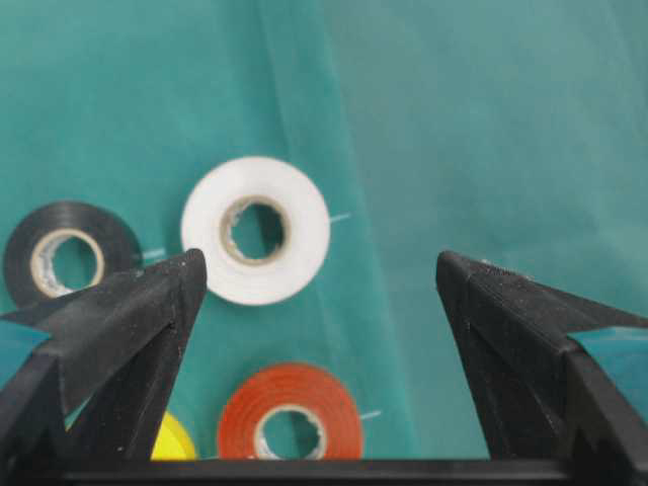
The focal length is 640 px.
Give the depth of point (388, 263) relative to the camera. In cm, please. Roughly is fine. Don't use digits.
Thirty-six centimetres
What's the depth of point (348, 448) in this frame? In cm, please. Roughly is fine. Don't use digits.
Thirty-four centimetres
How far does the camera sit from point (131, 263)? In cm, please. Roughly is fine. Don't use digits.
Thirty-four centimetres
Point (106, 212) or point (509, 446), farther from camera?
Point (106, 212)
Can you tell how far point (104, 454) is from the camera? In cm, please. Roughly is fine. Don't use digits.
Eleven centimetres
